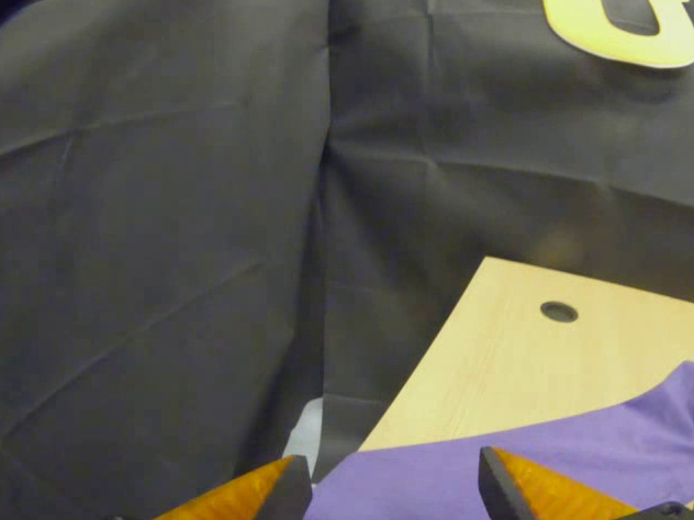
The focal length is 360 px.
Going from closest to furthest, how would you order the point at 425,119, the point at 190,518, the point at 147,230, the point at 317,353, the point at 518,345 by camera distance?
the point at 190,518
the point at 518,345
the point at 147,230
the point at 425,119
the point at 317,353

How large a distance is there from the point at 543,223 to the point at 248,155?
61.9 cm

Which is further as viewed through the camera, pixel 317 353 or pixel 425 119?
pixel 317 353

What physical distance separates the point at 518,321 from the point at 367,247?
50.3 centimetres

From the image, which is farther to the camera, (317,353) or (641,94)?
(317,353)

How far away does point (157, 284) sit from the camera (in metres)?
0.56

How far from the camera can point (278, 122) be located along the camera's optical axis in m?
0.77

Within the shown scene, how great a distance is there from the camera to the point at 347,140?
847 mm

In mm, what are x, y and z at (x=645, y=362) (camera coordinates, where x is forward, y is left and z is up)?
(305, -373, -134)

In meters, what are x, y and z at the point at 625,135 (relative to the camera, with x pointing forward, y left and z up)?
(0.459, -0.492, 0.289)

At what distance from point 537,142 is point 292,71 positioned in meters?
0.61

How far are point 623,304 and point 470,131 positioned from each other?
1.590 ft

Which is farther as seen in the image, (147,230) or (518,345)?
(147,230)

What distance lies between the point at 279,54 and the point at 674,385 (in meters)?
1.04

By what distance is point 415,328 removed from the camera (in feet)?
2.81

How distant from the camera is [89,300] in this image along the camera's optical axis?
17.27 inches

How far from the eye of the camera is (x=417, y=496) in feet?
0.61

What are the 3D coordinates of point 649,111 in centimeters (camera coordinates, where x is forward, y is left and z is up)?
(41.4, -53.8, 35.2)

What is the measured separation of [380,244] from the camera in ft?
2.79

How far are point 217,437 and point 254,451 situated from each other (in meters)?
0.14

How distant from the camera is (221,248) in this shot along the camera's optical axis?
0.68 m

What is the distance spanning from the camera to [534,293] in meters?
0.50

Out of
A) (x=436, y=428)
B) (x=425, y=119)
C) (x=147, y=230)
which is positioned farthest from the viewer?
(x=425, y=119)
